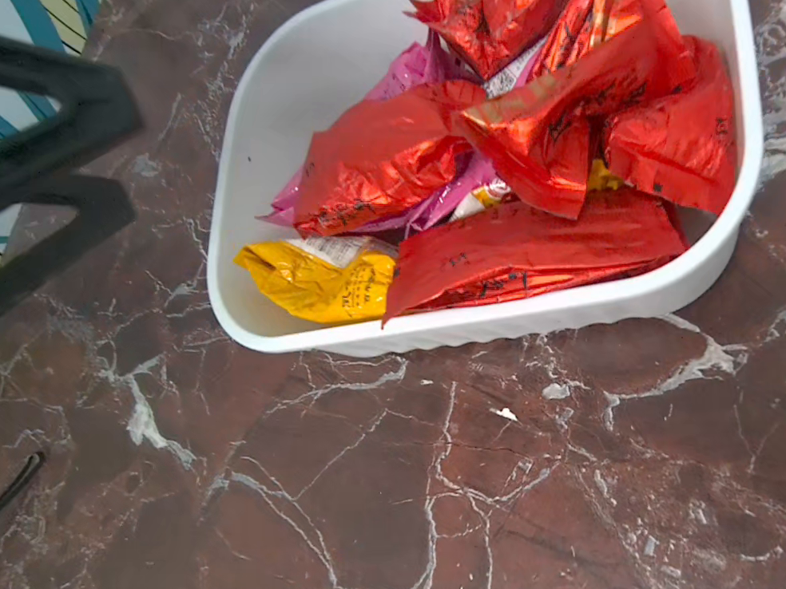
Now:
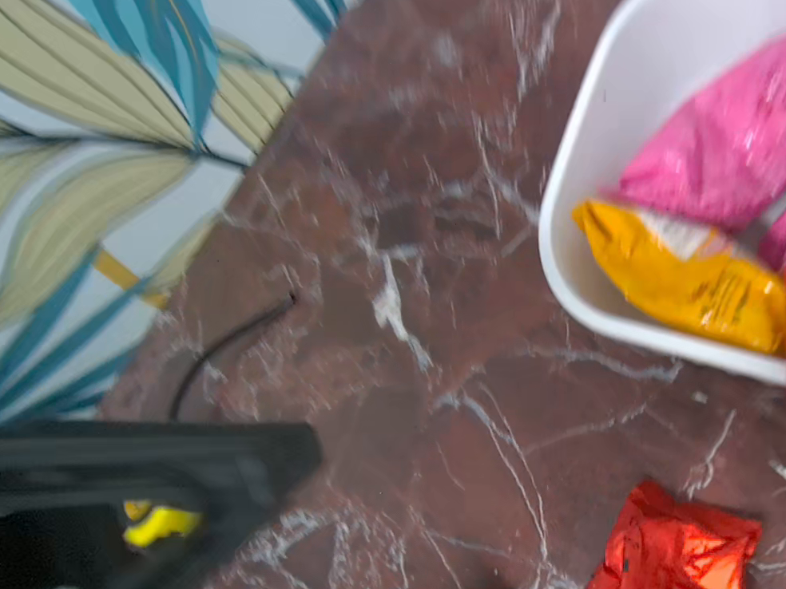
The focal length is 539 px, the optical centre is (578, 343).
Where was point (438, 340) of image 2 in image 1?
[196, 433]
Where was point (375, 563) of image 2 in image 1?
out of view
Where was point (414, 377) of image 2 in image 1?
[181, 478]
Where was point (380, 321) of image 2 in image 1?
[136, 439]
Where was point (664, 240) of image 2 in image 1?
[322, 256]
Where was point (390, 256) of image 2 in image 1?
[133, 374]
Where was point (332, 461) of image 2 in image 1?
out of view
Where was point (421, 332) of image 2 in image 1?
[178, 433]
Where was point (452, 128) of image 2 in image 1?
[167, 234]
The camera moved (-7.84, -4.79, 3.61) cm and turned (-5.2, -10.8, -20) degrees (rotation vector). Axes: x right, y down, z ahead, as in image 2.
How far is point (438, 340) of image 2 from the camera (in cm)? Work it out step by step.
In image 1: (196, 433)
Lens distortion: small
With the camera's turn undone = (196, 433) rotated by (5.2, 10.8, 20) degrees = (332, 273)
Shift in x = 332 − 438 = -106 px
Pixels from centre = 332 − 578 = -246 px
Depth = (focal length × move right − pixels from centre × move ahead) / shift = (539 × (-7.84) − (-246) × 3.61) / (-106) = (-4225.76 − (-888.06)) / (-106) = -3337.7 / (-106) = 31.5 cm
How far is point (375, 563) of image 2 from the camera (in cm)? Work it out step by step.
In image 1: out of view, so can't triangulate
Depth by eye ≈ 29.4 cm
